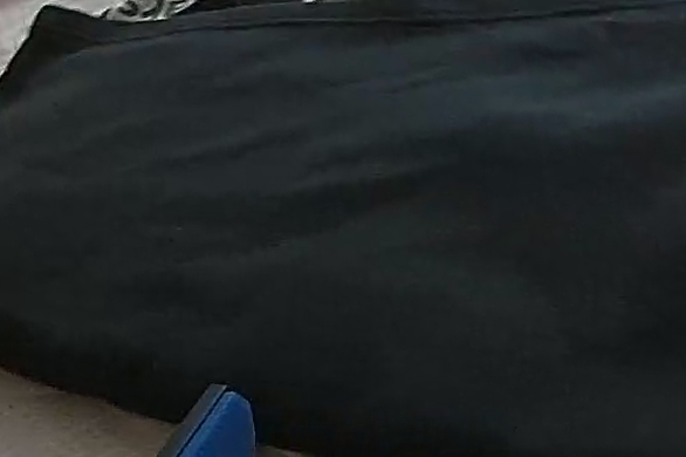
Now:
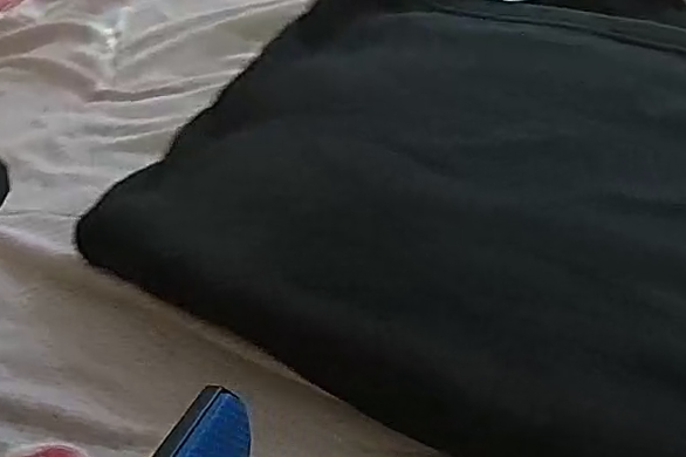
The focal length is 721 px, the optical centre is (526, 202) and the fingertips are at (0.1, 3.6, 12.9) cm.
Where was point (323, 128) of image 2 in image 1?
out of view
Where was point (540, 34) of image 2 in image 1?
[165, 41]
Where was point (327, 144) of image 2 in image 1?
out of view
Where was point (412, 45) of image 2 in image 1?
[70, 79]
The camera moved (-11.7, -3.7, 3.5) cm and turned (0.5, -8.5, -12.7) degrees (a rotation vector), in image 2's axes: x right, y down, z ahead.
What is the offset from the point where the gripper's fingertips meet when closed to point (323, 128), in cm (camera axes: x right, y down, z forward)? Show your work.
In image 1: out of view, so can't triangulate
Depth by eye ≈ 26.1 cm
Right of the camera ≈ -7.6 cm
Down from the camera ≈ -2.8 cm
From the fingertips = (right, down, depth) − fingertips = (-7.6, -2.8, 26.1) − (0.1, 3.6, 12.9) = (-7.7, -6.4, 13.2) cm
Between the fingers? no
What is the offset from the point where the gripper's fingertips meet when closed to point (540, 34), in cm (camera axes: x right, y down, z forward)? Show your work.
In image 1: (165, 41)
Lens distortion: too large to triangulate
Depth by eye ≈ 31.7 cm
Right of the camera = (x − centre x) × depth / focal length = (540 − 526) × 31.7 / 721 = 0.6 cm
Down from the camera = (y − centre y) × depth / focal length = (34 − 202) × 31.7 / 721 = -7.4 cm
From the fingertips = (right, down, depth) − fingertips = (0.6, -7.4, 31.7) − (0.1, 3.6, 12.9) = (0.5, -11.0, 18.8) cm
Between the fingers? no
